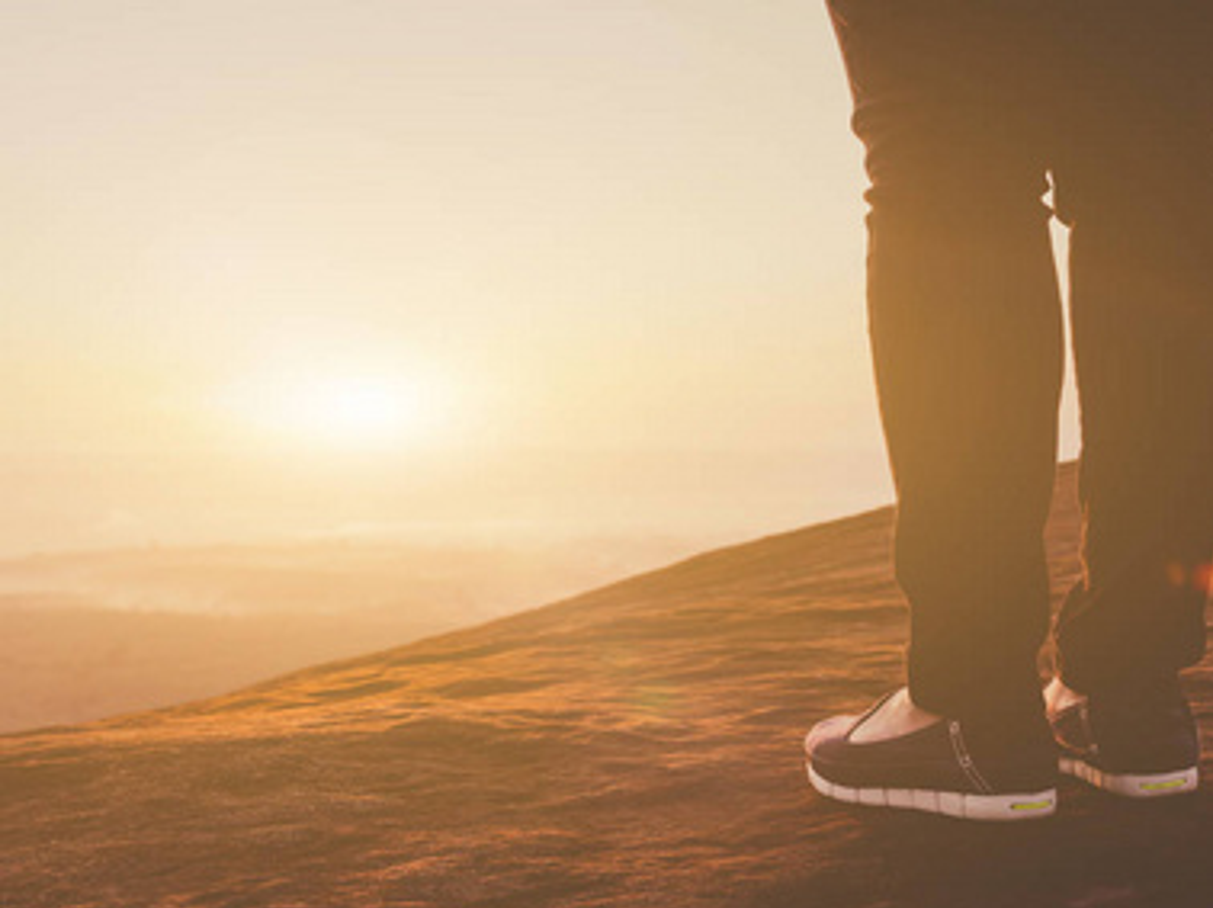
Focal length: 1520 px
est. distance the sneaker's white sole at pixel (x=945, y=800) to the dark sneaker at pixel (x=925, y=771) (feet): 0.1
